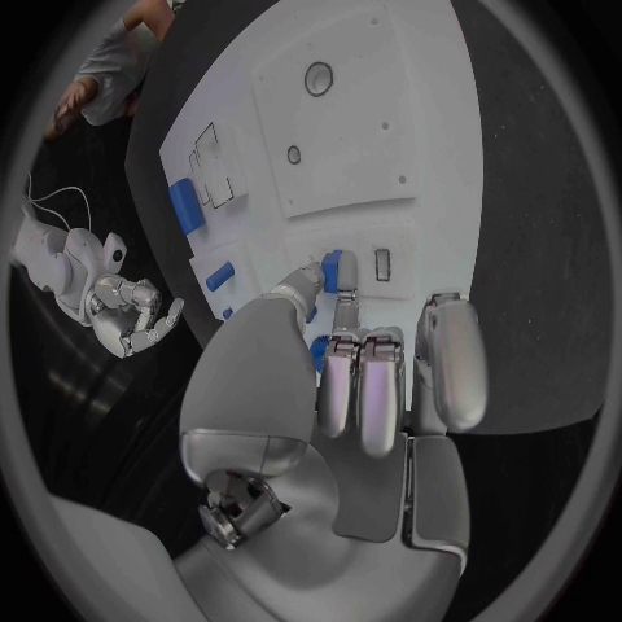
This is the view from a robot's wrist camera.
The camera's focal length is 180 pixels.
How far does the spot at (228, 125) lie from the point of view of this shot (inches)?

4.9 in

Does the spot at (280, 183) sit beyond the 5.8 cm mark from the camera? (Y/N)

Y

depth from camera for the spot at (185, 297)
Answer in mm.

357 mm

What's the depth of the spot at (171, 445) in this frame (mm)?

642 mm

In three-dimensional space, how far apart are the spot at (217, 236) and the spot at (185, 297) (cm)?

23.6 cm

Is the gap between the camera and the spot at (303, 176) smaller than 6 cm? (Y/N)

N

